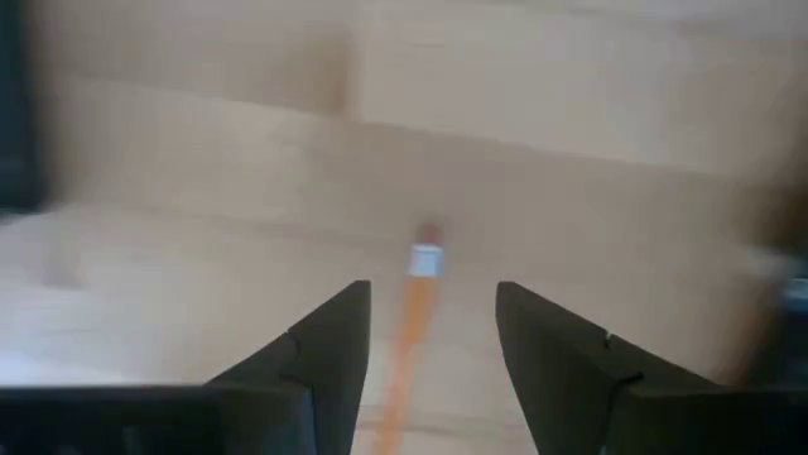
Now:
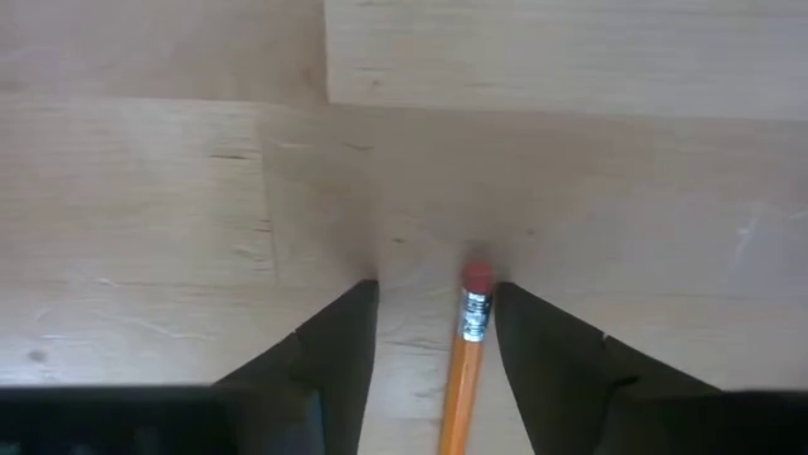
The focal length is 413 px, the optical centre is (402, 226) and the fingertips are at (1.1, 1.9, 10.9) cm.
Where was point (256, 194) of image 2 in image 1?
[295, 168]
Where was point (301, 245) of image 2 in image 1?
[312, 202]
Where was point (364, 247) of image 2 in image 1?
[350, 207]
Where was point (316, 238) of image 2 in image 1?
[322, 198]
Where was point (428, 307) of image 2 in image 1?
[388, 252]
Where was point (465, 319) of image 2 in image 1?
[417, 260]
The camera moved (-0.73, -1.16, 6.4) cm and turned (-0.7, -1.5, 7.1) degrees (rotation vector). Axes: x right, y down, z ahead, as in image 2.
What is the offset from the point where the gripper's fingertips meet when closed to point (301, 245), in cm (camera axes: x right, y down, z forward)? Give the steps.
In image 1: (312, 202)
Lens distortion: small
With the camera's turn undone = (312, 202) rotated by (0.7, 1.5, -7.1) degrees = (321, 208)
Disparity in y = 208 - 245 = -37 px
Pixels from centre = 208 - 226 = -18 px
Depth = (focal length * move down - pixels from centre * move ahead) / disparity = (413 * (-1.16) - (-18) * 6.4) / (-37) = (-479.08 - (-115.2)) / (-37) = -363.88 / (-37) = 9.8 cm
Right of the camera = (x - centre x) * depth / focal length = (301 - 402) * 9.8 / 413 = -2.4 cm
Down from the camera = (y - centre y) * depth / focal length = (245 - 226) * 9.8 / 413 = 0.5 cm
From the fingertips = (right, down, depth) - fingertips = (-2.4, 0.5, 9.8) - (1.1, 1.9, 10.9) = (-3.5, -1.4, -1.1) cm
Between the fingers? maybe
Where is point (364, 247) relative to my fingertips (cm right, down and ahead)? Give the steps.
In image 1: (350, 207)
Lens distortion: small
With the camera's turn undone = (350, 207) rotated by (0.7, 1.5, -7.1) degrees = (359, 208)
Disparity in y = 208 - 247 = -39 px
Pixels from centre = 208 - 226 = -18 px
Depth = (focal length * move down - pixels from centre * move ahead) / disparity = (413 * (-1.16) - (-18) * 6.4) / (-39) = (-479.08 - (-115.2)) / (-39) = -363.88 / (-39) = 9.3 cm
Right of the camera = (x - centre x) * depth / focal length = (364 - 402) * 9.3 / 413 = -0.9 cm
Down from the camera = (y - centre y) * depth / focal length = (247 - 226) * 9.3 / 413 = 0.5 cm
From the fingertips = (right, down, depth) - fingertips = (-0.9, 0.5, 9.3) - (1.1, 1.9, 10.9) = (-2.0, -1.4, -1.6) cm
Between the fingers? no
